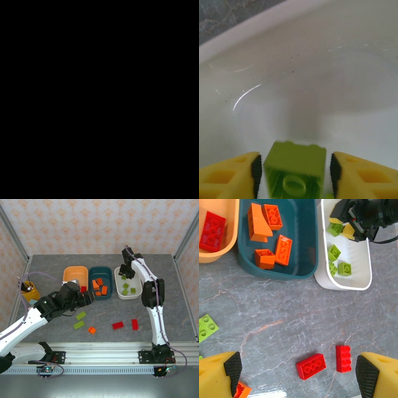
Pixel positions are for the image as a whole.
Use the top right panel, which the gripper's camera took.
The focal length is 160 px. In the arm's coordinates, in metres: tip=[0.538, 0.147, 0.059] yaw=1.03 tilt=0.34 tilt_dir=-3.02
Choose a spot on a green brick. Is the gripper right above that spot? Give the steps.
Green brick: pixel (294, 171)
Going straight down, the gripper lands at: (296, 159)
Offset right in the picture ≈ 0.000 m
Offset up in the picture ≈ -0.004 m
Picture right, in the arm's axes = (cos(yaw), sin(yaw)) = (cos(1.03), sin(1.03)) = (0.515, 0.857)
Picture up, in the arm's axes = (-sin(yaw), cos(yaw)) = (-0.857, 0.515)
Move = offset right × picture right + offset up × picture up = 0.000 × (0.515, 0.857) + (-0.004) × (-0.857, 0.515) = (0.003, -0.002) m
New position = tip + move = (0.538, 0.147) + (0.003, -0.002) = (0.541, 0.145) m
Length of the move = √(0.003² + (-0.002)²) = 0.004 m
Lined up (within 0.02 m)? 0.004 < 0.02, so yes
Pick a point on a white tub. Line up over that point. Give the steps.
White tub: pixel (335, 58)
Going straight down, the gripper lands at: (296, 159)
Offset right in the picture ≈ 0.020 m
Offset up in the picture ≈ 0.058 m
Picture right, in the arm's axes = (cos(yaw), sin(yaw)) = (cos(1.03), sin(1.03)) = (0.515, 0.857)
Picture up, in the arm's axes = (-sin(yaw), cos(yaw)) = (-0.857, 0.515)
Move = offset right × picture right + offset up × picture up = 0.020 × (0.515, 0.857) + 0.058 × (-0.857, 0.515) = (-0.039, 0.047) m
New position = tip + move = (0.538, 0.147) + (-0.039, 0.047) = (0.499, 0.194) m
Length of the move = √((-0.039)² + 0.047²) = 0.061 m
Already lined up (within 0.02 m)? 0.061 ≥ 0.02, so no
